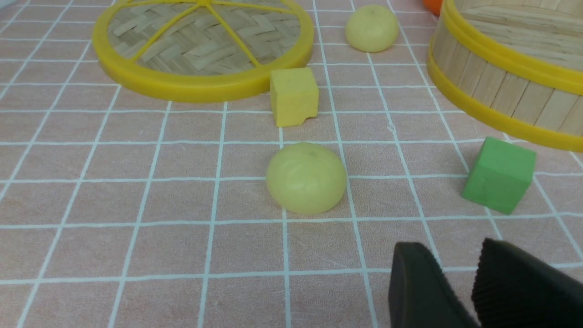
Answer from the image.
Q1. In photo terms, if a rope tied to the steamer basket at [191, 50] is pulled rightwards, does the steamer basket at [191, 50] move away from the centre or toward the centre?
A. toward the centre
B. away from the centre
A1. A

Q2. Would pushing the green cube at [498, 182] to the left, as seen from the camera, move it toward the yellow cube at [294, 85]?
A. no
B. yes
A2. B

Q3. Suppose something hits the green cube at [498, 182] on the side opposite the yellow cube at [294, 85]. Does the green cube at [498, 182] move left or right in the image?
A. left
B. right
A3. A

